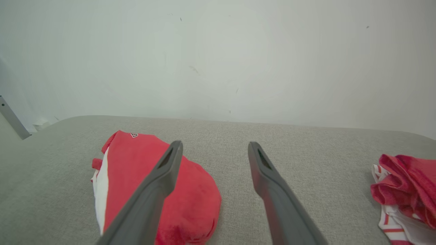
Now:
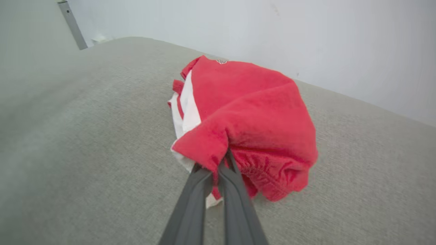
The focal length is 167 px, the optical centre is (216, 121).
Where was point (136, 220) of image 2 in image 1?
out of view
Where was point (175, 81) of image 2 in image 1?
[94, 159]
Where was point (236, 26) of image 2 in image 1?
[168, 86]
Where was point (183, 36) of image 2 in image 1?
[124, 103]
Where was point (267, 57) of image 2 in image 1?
[201, 104]
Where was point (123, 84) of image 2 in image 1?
[52, 172]
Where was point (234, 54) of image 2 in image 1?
[174, 108]
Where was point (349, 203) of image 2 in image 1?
[248, 222]
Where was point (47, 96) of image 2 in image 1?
out of view
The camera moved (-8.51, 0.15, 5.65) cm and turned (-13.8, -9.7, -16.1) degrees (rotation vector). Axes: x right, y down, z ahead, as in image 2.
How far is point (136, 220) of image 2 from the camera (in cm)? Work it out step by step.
Match in image 1: out of view, so can't triangulate
Depth ~ 14.5 cm
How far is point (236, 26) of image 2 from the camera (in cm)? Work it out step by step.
Match in image 1: (168, 86)
Lens distortion: small
Corrected for the turn = (168, 86) rotated by (13.8, 9.7, 16.1) degrees = (212, 34)
Parallax in x = 212 - 236 = -24 px
Pixels from centre = 212 - 216 = -4 px
Depth = (focal length * move right - pixels from centre * move ahead) / parallax = (167 * (-8.51) - (-4) * 5.65) / (-24) = (-1421.17 - (-22.6)) / (-24) = -1398.57 / (-24) = 58.3 cm
